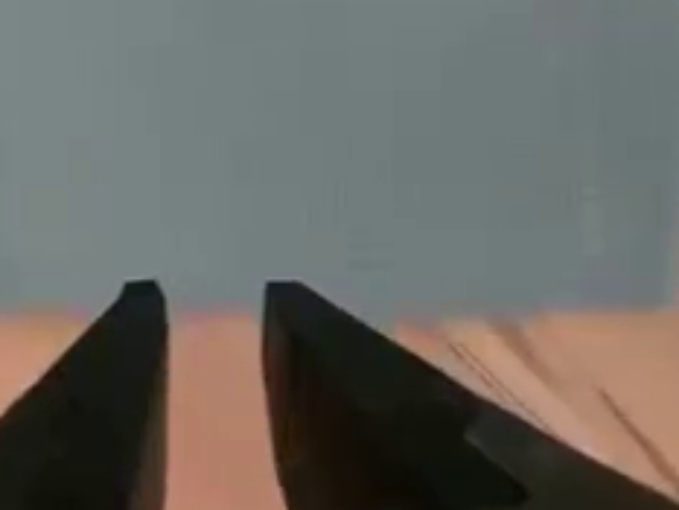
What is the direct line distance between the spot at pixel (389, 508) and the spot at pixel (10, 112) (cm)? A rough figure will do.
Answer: They're about 11 cm apart.
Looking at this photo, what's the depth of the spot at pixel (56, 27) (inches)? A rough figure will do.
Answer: That's 6 in.
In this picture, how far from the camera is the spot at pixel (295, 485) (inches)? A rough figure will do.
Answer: The spot at pixel (295, 485) sits about 4 in away.
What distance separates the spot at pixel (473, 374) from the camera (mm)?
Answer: Somewhere near 164 mm.
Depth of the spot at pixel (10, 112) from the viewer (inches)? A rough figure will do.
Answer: Somewhere near 6 in.
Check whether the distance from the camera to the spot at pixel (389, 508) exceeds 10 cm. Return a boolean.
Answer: False
